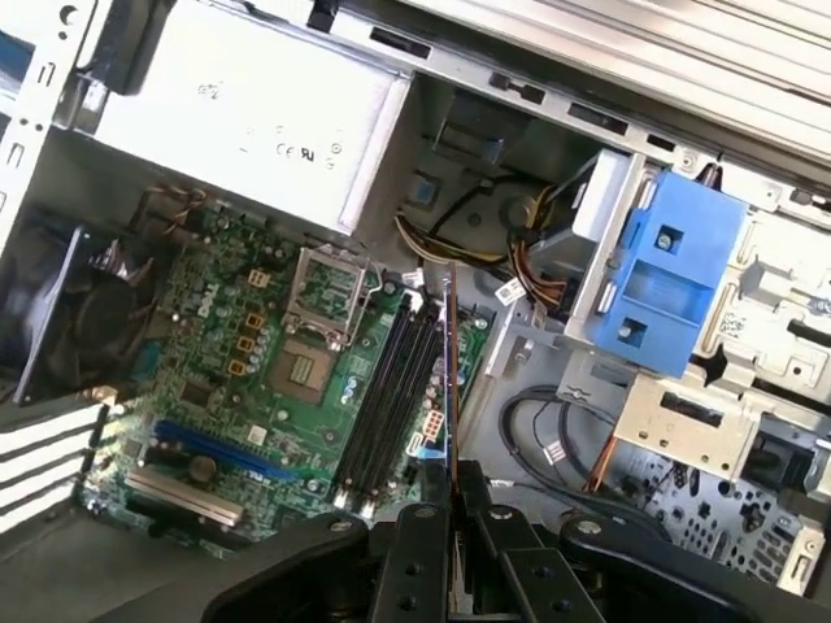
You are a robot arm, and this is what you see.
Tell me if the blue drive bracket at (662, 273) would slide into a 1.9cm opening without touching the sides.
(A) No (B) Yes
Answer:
(A)
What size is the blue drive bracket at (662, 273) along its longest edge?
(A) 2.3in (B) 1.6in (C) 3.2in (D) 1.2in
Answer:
(C)
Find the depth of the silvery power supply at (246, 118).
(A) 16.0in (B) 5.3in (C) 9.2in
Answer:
(C)
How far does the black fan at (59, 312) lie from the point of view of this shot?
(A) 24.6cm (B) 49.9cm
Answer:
(A)
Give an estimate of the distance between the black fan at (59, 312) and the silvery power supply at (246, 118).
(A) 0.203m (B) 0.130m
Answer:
(B)
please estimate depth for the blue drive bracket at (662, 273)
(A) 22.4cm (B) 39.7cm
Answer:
(A)
